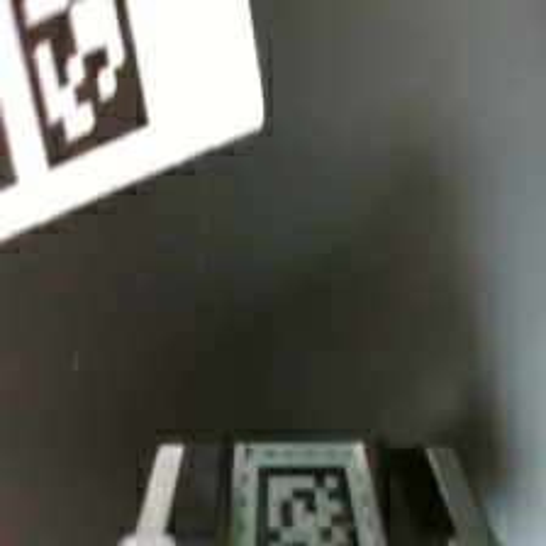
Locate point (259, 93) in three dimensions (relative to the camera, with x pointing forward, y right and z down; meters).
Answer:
(0.174, -0.008, -0.044)

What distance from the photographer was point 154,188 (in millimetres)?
177

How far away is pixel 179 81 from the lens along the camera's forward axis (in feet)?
0.56

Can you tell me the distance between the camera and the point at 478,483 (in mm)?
201

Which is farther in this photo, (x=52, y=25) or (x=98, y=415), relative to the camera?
(x=98, y=415)

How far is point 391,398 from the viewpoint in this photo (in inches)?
7.63

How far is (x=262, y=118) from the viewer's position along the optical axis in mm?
175

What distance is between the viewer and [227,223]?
0.18m

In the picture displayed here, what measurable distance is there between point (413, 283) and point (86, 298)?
0.16m

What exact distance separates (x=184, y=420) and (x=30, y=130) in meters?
0.10

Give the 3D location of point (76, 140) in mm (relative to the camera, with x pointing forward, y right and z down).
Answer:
(173, -89, -32)

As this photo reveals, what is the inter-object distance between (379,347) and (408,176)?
0.159 feet

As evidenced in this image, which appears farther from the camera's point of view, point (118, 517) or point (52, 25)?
point (118, 517)

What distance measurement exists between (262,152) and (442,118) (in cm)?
8.4

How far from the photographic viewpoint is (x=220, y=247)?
0.18 meters

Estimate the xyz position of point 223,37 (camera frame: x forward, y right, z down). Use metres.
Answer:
(0.170, -0.024, -0.057)

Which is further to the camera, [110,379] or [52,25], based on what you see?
[110,379]

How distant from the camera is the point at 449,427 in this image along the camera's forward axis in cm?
19.7

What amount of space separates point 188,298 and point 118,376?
4.1 centimetres

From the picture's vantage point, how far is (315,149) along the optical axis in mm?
178

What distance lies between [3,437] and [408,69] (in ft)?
0.71
